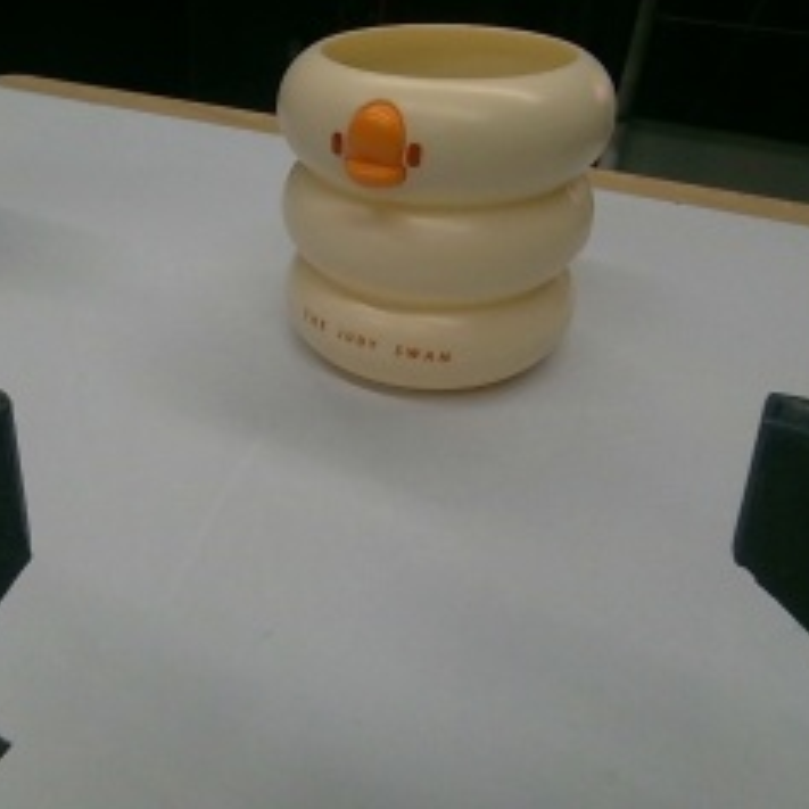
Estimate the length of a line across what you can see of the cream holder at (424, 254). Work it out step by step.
True size ≈ 9.0 cm
Edge pixels: (293, 233), (583, 243)
Size in the image = √((583 − 293)² + (243 − 233)²) = 290 px
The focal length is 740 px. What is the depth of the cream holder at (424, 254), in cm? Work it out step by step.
Depth = focal length × true size ÷ size in the image = 740 × 9.0 ÷ 290 = 23.0 cm
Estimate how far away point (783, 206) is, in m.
0.434
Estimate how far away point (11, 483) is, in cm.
8.3
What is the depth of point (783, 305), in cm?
29.7
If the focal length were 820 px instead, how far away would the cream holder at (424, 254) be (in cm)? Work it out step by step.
Depth = focal length × true size ÷ size in the image = 820 × 9.0 ÷ 290 = 25.4 cm
